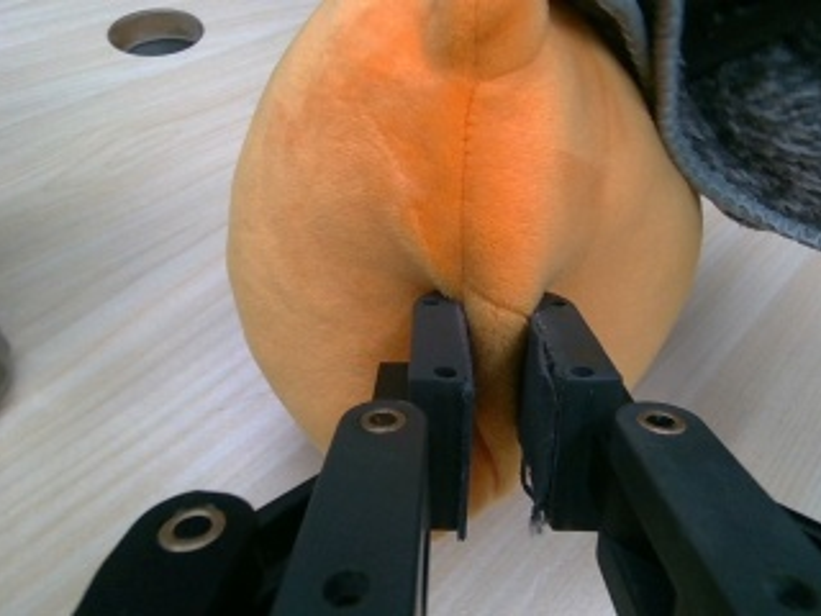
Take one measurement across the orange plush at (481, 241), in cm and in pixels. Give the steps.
Real span ~ 9.3 cm
Opposite edges: (245, 145), (673, 319)
Span in pixels = sqrt((673 - 245)**2 + (319 - 145)**2) = 462 px
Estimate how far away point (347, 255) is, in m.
0.091
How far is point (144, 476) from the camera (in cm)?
16.8
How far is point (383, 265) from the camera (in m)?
0.091
